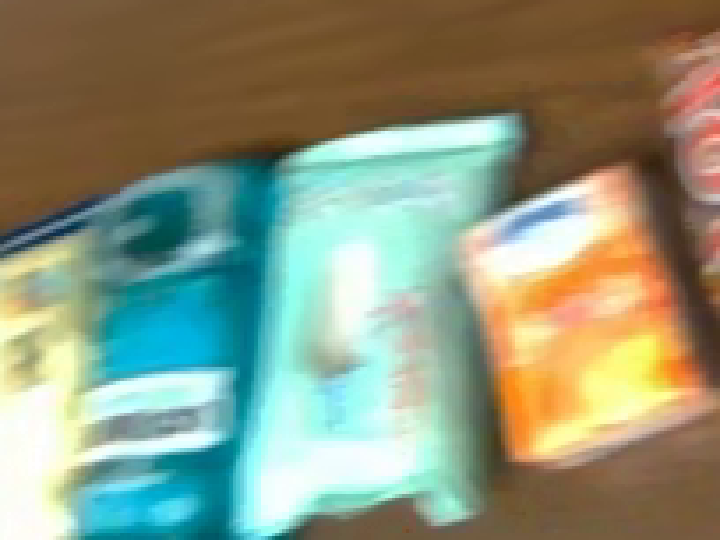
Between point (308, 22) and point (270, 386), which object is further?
point (308, 22)

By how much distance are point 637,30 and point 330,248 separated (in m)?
0.118

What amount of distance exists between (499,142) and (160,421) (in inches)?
5.28

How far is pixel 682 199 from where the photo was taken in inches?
12.99

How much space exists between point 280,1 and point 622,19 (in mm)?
143

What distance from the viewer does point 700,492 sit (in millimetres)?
305

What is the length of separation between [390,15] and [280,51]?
0.047m

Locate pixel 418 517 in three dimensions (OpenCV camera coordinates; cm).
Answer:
(1.9, 7.5, 35.4)

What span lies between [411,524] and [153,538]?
75 millimetres

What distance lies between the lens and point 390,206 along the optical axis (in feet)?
1.160

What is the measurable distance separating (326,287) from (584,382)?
0.091m

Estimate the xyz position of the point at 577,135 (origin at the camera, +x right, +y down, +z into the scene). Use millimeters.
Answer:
(69, -42, 356)

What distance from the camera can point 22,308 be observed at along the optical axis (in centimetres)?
41.7

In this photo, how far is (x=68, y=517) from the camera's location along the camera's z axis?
0.388m

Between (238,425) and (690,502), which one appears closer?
(690,502)

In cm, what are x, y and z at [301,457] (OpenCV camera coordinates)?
(-1.5, 5.4, 34.5)

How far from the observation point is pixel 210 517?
35.7 cm

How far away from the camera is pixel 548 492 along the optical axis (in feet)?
1.087

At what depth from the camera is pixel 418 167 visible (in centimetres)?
35.8

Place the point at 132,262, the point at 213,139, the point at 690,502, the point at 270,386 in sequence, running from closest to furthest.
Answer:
the point at 690,502 < the point at 270,386 < the point at 132,262 < the point at 213,139

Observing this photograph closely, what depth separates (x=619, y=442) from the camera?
32.2cm

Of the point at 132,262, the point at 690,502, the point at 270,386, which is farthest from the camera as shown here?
the point at 132,262
